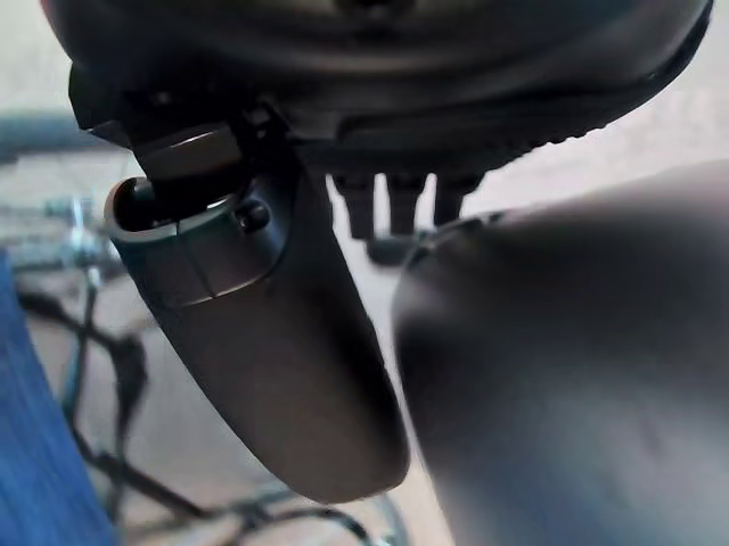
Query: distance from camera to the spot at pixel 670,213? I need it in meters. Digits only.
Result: 0.072
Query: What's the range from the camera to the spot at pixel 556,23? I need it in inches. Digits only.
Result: 2.0
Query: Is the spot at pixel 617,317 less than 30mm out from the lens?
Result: No
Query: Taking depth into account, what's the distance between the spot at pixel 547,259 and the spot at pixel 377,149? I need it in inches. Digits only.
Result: 1.8
